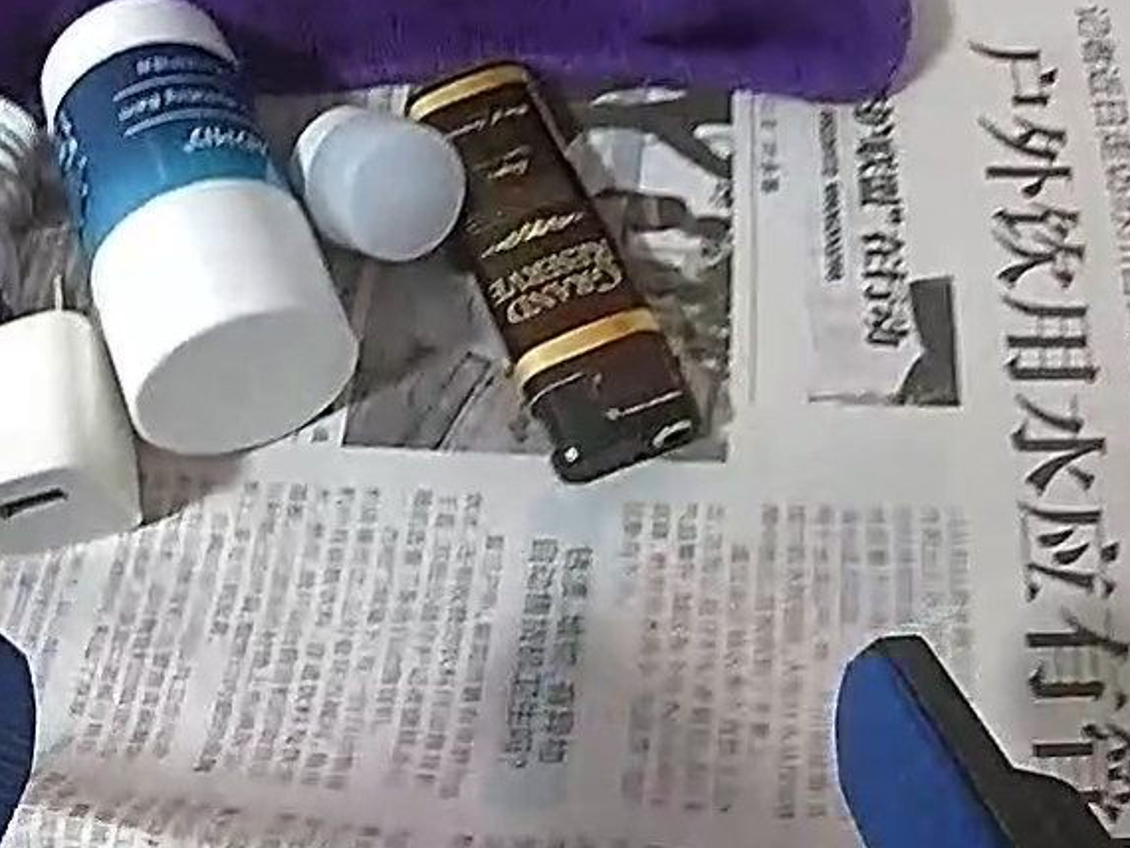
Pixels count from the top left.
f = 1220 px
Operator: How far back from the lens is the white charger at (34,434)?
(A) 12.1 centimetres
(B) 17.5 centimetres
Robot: (B)
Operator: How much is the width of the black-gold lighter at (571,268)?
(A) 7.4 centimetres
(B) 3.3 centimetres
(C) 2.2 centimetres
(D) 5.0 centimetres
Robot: (C)
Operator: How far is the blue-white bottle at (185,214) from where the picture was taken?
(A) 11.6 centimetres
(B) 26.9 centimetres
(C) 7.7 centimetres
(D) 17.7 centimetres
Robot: (D)
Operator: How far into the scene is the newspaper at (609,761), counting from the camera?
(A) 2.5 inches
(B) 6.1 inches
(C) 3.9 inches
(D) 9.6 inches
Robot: (B)
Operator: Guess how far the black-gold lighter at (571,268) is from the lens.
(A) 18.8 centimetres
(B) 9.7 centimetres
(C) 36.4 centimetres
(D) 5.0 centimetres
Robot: (A)
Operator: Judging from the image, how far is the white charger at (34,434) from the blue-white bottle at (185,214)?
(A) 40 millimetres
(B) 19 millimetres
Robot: (A)
